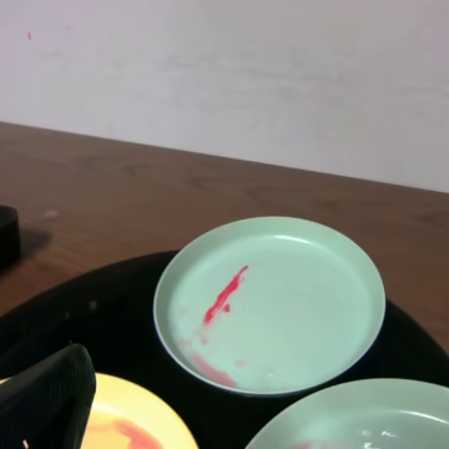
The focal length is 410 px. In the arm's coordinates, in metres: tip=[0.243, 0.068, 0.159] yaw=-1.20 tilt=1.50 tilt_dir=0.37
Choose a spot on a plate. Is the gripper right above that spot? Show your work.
Plate: pixel (272, 303)
Where the gripper would land: below the image
Offset right in the image ≈ -0.003 m
Offset up in the image ≈ 0.203 m
Image right, in the arm's axes = (cos(yaw), sin(yaw)) = (cos(-1.20), sin(-1.20)) = (0.362, -0.932)
Image up, in the arm's axes = (-sin(yaw), cos(yaw)) = (0.932, 0.362)
Move = offset right × image right + offset up × image up = -0.003 × (0.362, -0.932) + 0.203 × (0.932, 0.362) = (0.188, 0.076) m
Target = tip + move = (0.243, 0.068) + (0.188, 0.076) = (0.431, 0.144) m
Length of the move = √(0.188² + 0.076²) = 0.203 m
Lined up (within 0.02 m)? 0.203 ≥ 0.02, so no
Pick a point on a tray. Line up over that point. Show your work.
Tray: pixel (91, 312)
Where the gripper would land: below the image
Offset right in the image ≈ -0.155 m
Offset up in the image ≈ 0.194 m
Image right, in the arm's axes = (cos(yaw), sin(yaw)) = (cos(-1.20), sin(-1.20)) = (0.362, -0.932)
Image up, in the arm's axes = (-sin(yaw), cos(yaw)) = (0.932, 0.362)
Move = offset right × image right + offset up × image up = -0.155 × (0.362, -0.932) + 0.194 × (0.932, 0.362) = (0.125, 0.215) m
Target = tip + move = (0.243, 0.068) + (0.125, 0.215) = (0.368, 0.283) m
Length of the move = √(0.125² + 0.215²) = 0.249 m
Lined up already (within 0.02 m)? 0.249 ≥ 0.02, so no
